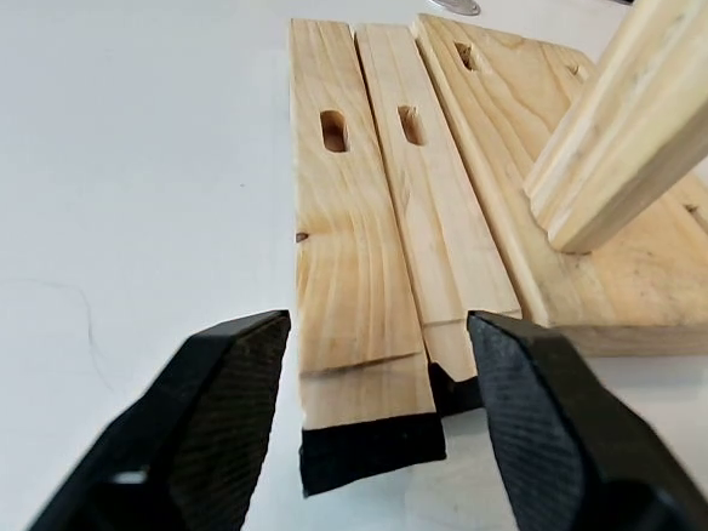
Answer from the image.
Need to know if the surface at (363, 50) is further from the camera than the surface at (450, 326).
Yes.
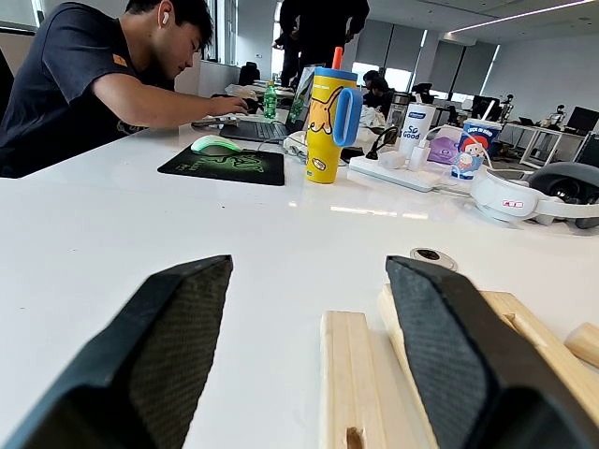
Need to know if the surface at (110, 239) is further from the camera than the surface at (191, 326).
Yes.
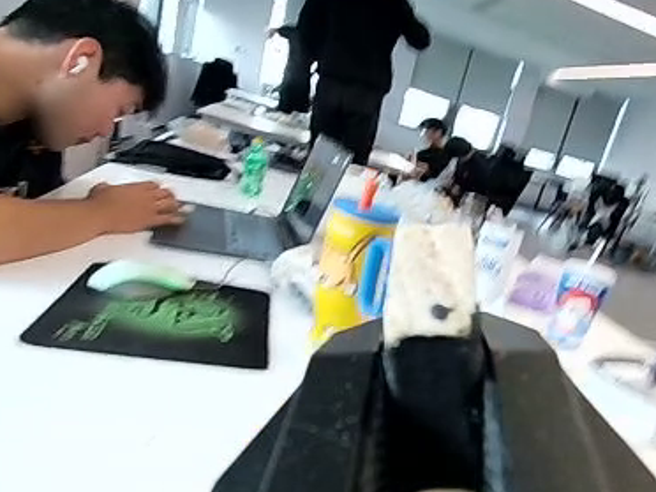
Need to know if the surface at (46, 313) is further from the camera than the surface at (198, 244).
No.
